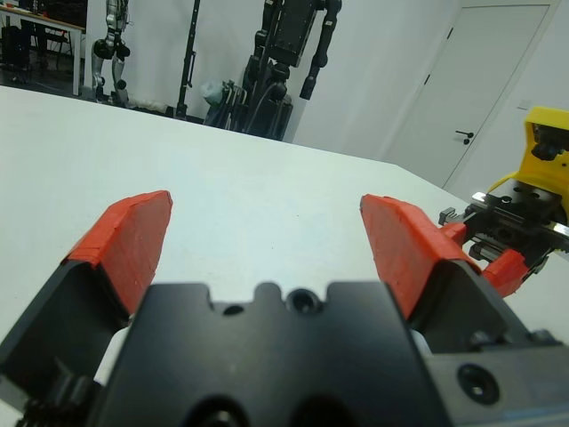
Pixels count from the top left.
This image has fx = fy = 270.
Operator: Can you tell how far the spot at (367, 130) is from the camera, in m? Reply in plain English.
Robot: Relative to the camera, the spot at (367, 130) sits at a depth of 3.79 m.
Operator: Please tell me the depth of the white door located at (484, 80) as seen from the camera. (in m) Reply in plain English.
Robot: The distance between the lens and the white door located at (484, 80) is 2.91 m.
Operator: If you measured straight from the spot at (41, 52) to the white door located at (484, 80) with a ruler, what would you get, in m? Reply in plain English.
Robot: The spot at (41, 52) and the white door located at (484, 80) are 5.17 m apart.
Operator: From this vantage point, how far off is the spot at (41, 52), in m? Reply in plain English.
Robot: The distance between the lens and the spot at (41, 52) is 3.12 m.
